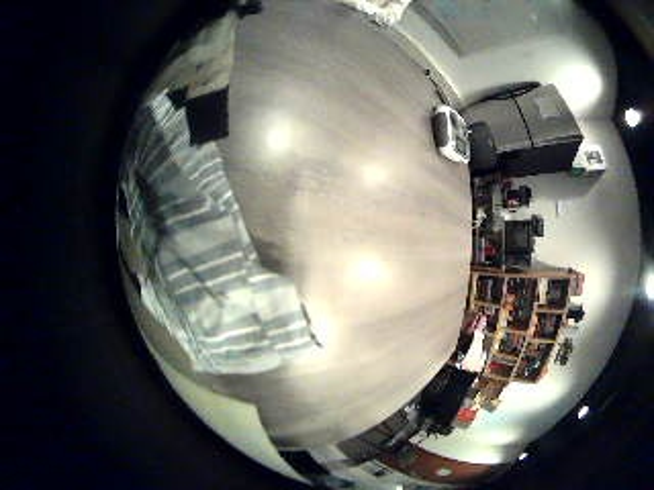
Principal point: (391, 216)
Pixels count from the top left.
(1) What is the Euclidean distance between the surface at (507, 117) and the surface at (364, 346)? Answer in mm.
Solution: Best guess: 2315 millimeters.
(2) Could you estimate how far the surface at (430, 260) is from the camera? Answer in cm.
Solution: I'd say 32.3 centimeters.
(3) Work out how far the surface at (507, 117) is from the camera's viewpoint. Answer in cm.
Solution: 135.8 centimeters, roughly.
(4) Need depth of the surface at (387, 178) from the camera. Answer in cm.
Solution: Its depth is about 25.0 centimeters.
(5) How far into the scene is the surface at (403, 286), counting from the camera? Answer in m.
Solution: Maybe 0.259 meters.
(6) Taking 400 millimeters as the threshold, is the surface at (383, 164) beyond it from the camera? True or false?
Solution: False
